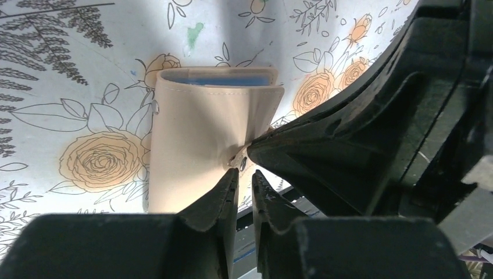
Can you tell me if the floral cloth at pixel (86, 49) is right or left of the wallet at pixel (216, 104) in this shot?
left
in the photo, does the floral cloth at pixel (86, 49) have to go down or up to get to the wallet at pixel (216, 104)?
down
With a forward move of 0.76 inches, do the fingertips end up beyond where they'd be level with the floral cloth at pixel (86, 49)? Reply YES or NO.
YES
